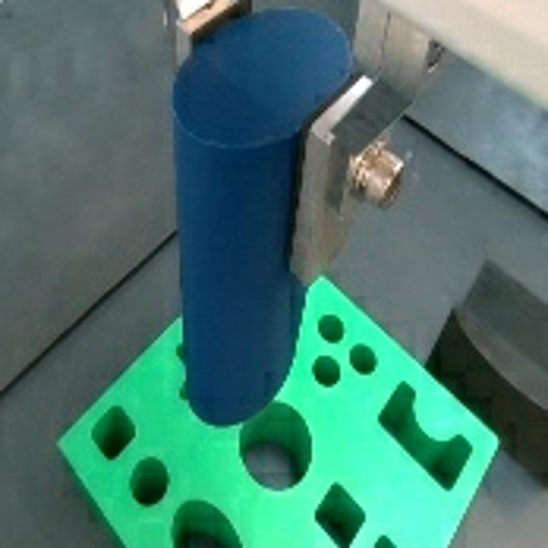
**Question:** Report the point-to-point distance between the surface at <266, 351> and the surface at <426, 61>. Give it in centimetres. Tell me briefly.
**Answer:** Roughly 8.4 cm in a straight line.

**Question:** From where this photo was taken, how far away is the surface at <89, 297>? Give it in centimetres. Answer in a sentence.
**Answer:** The surface at <89, 297> sits about 45.1 cm away.

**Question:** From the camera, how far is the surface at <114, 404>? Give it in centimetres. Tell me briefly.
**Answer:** Maybe 35.4 cm.

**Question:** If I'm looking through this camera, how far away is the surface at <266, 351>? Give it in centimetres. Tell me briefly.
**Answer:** 16.2 cm, roughly.

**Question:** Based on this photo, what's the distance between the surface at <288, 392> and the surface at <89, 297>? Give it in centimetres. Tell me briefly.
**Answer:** About 20.5 cm.

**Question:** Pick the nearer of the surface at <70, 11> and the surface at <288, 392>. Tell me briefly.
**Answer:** Looks like the surface at <288, 392>.

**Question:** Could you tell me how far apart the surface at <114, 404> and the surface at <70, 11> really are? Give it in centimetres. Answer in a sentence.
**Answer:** It's about 53.4 cm.

